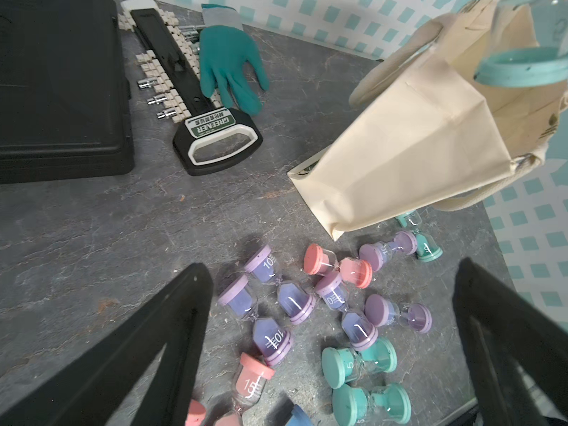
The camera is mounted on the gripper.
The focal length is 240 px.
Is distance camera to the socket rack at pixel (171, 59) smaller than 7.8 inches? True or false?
False
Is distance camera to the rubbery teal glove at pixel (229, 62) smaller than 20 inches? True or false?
True
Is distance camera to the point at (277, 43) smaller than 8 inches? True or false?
False
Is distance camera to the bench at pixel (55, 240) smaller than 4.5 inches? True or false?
False
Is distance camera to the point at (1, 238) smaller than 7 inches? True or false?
False
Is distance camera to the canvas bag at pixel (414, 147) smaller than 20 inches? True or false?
True
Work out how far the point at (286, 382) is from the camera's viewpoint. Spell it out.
Twelve inches
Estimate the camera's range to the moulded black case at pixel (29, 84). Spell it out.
Nine inches
